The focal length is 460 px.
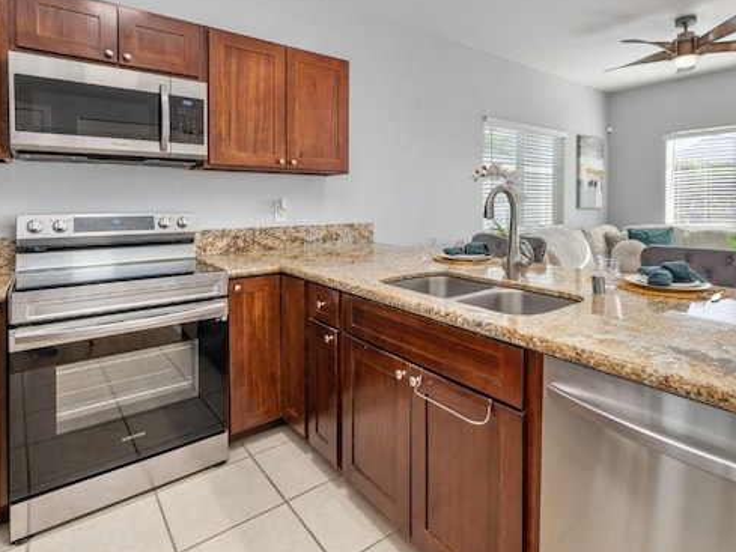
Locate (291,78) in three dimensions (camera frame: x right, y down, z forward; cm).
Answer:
(-43, -112, 258)

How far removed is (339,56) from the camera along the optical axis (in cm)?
319

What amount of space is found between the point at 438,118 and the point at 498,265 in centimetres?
211

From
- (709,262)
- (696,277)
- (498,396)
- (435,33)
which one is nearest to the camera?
(498,396)

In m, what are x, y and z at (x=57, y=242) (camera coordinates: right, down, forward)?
(-1.41, -0.16, 2.19)

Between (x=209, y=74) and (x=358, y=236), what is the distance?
4.82 ft

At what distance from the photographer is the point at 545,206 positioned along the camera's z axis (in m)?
5.00

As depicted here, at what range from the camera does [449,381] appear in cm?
134

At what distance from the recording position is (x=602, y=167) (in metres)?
5.57

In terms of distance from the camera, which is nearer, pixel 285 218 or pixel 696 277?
pixel 696 277

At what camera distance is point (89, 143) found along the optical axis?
2.00m

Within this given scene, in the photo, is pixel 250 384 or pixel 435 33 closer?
pixel 250 384

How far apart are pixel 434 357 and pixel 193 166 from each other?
71.4 inches

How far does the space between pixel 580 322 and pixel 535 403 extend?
0.81 feet

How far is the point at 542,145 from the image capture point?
15.9ft

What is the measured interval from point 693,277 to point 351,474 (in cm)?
149

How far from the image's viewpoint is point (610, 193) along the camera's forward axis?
5.74m

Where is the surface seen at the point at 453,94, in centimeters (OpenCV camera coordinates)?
(77, -161, 393)

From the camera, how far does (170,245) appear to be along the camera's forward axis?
250 centimetres

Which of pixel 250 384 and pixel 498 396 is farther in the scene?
pixel 250 384

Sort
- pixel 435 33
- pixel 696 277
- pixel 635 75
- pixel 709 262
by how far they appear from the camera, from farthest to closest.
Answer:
pixel 635 75 > pixel 435 33 > pixel 709 262 > pixel 696 277

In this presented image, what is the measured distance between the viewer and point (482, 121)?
13.7 ft

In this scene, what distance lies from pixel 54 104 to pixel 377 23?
7.54 ft
